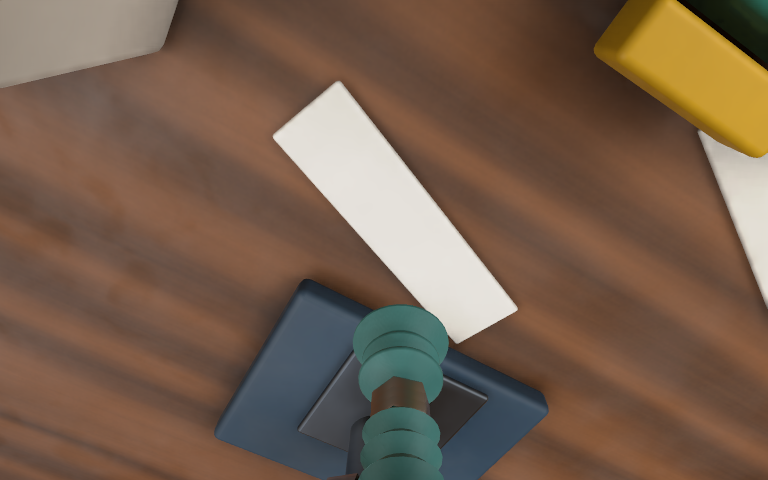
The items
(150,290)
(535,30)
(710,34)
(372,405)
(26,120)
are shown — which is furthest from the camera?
(150,290)

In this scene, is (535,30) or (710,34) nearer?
(710,34)

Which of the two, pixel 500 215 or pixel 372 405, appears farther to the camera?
pixel 500 215

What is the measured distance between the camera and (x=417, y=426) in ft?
0.302

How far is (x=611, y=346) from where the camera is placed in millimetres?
229

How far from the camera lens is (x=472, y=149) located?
185mm

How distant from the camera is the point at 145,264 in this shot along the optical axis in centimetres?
21.4

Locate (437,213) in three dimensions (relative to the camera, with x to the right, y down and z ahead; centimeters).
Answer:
(2.2, -1.1, 19.5)

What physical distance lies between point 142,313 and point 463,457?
180mm

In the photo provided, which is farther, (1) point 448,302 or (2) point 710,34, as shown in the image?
(1) point 448,302

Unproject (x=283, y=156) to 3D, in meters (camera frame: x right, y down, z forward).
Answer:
(-0.041, -0.034, 0.189)

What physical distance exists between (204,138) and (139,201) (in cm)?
4.3

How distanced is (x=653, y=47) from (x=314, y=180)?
4.84 inches

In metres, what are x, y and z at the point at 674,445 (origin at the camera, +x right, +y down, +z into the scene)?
(0.162, 0.115, 0.260)

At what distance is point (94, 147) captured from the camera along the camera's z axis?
18.9 cm

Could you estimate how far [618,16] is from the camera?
0.466 ft

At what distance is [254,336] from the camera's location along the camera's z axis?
0.762 ft

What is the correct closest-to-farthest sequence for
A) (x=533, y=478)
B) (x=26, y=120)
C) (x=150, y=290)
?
(x=26, y=120), (x=150, y=290), (x=533, y=478)

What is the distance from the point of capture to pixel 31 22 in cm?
9.8

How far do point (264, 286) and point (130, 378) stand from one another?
0.099 m

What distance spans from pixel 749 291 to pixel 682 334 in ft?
0.111

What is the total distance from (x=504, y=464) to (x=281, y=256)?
0.180 m

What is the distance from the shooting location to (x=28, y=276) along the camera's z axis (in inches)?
8.63
